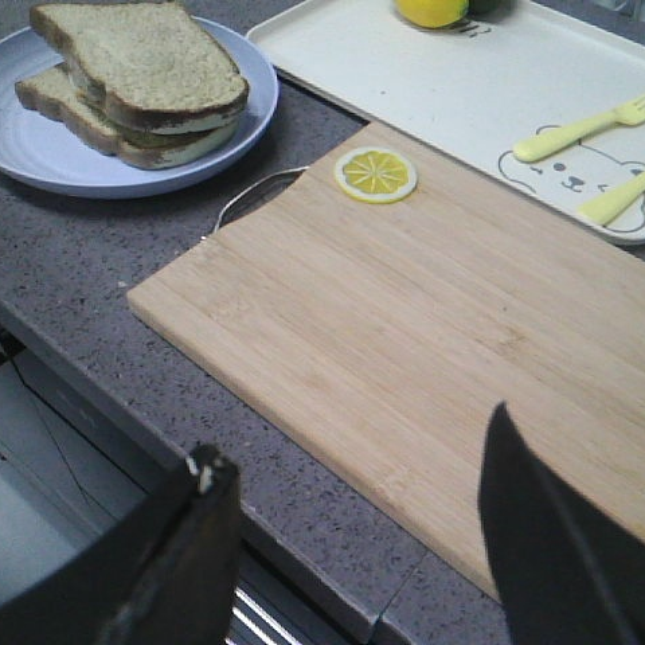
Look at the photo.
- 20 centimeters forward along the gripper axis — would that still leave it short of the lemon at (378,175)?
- yes
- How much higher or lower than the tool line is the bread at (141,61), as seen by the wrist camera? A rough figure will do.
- up by 7 centimeters
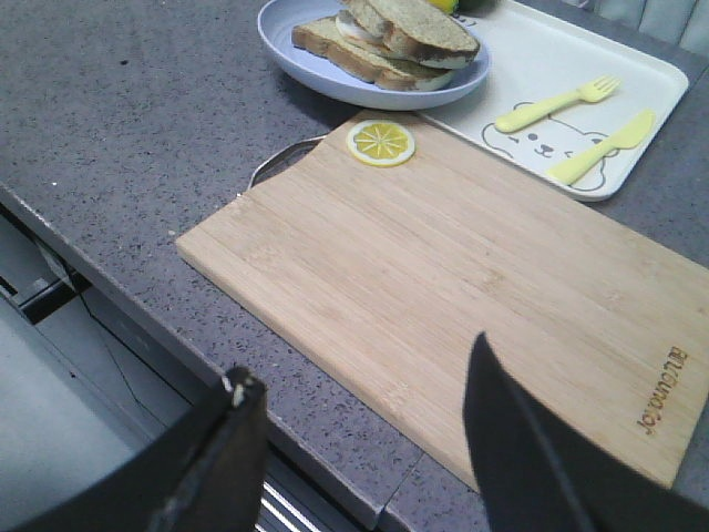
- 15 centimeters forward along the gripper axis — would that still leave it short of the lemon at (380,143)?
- yes
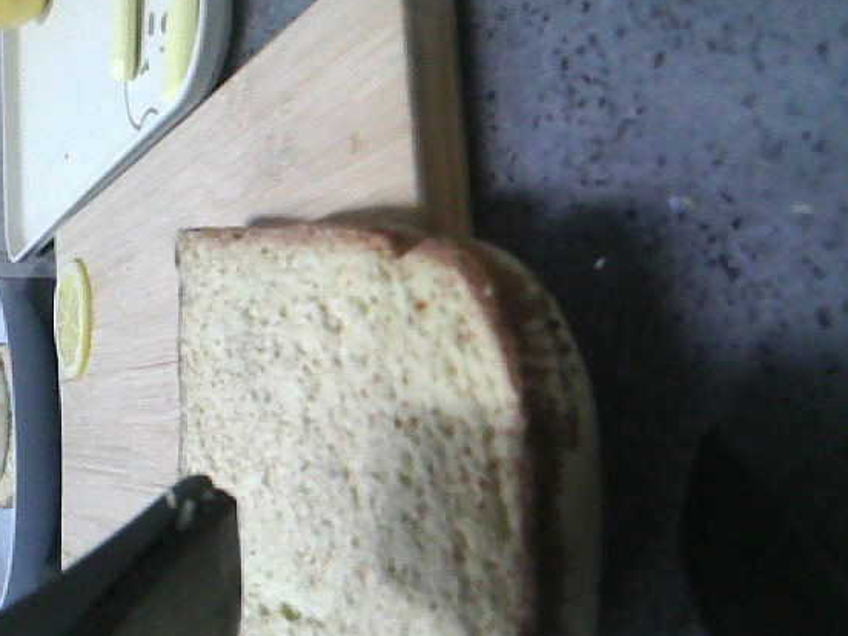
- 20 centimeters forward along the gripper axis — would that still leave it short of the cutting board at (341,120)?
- no
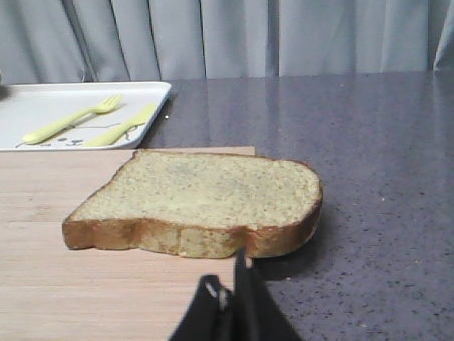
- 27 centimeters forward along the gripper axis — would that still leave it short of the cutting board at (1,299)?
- no
